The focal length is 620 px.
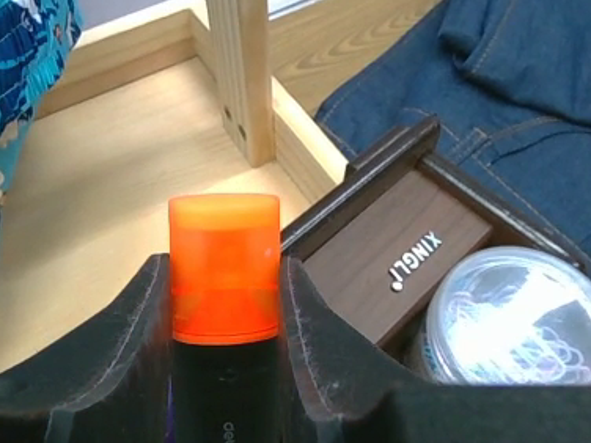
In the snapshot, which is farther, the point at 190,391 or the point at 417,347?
the point at 417,347

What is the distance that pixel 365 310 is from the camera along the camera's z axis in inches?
8.49

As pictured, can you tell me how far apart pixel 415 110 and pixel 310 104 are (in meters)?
0.084

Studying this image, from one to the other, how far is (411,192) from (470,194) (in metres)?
0.022

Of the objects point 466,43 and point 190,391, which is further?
point 466,43

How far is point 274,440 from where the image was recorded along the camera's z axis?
0.474 ft

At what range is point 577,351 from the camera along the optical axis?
204mm

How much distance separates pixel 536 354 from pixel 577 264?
0.040 meters

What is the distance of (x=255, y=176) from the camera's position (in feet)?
1.335

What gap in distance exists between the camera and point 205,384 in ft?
0.443

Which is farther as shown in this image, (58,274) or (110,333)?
(58,274)

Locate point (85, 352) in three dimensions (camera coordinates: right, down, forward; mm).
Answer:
(-31, 19, 88)

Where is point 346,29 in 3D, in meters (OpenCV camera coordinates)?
(0.041, -0.158, 0.503)

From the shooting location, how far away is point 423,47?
474mm

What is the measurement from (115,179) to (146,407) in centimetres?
33.0

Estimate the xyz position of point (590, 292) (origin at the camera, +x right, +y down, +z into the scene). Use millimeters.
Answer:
(96, 23, 208)

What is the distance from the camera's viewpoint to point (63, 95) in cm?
43.4

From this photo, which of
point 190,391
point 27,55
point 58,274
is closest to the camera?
point 190,391

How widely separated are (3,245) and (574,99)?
0.384 metres

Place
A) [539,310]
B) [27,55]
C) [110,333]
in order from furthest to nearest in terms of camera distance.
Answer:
1. [27,55]
2. [539,310]
3. [110,333]

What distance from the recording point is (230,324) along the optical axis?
13.4 cm

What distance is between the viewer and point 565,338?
0.681 feet

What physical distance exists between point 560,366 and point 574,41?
32.2 centimetres
